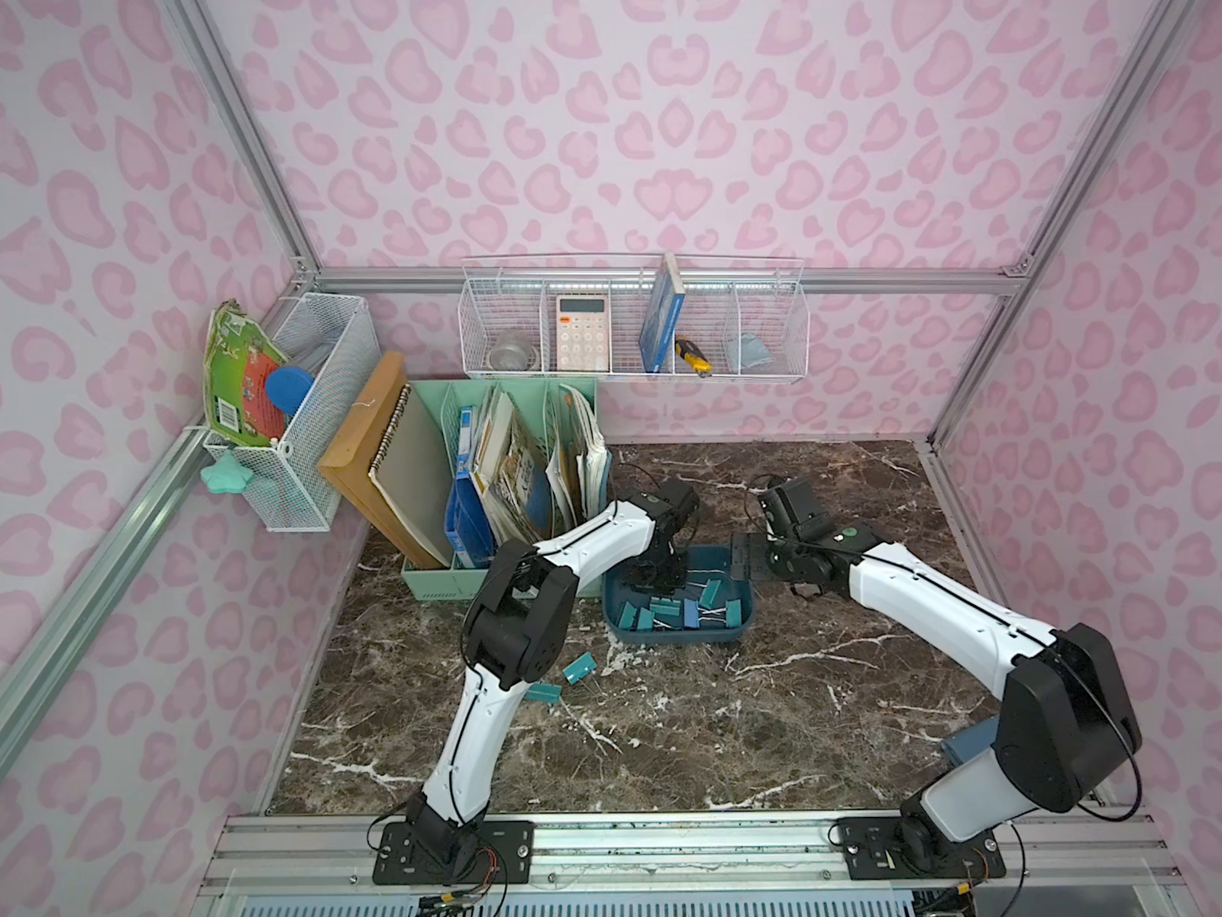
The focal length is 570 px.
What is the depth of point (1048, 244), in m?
0.908
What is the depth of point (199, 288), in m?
0.743
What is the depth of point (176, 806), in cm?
70.4
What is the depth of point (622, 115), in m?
0.811
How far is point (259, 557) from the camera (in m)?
0.849
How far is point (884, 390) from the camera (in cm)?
117.7
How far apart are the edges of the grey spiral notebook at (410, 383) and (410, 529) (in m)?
0.241
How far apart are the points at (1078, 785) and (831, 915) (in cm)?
41.6
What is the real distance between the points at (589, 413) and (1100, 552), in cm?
79.6
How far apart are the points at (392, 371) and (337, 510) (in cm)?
22.1
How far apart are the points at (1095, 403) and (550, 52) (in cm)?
92.8
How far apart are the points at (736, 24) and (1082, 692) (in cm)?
84.5
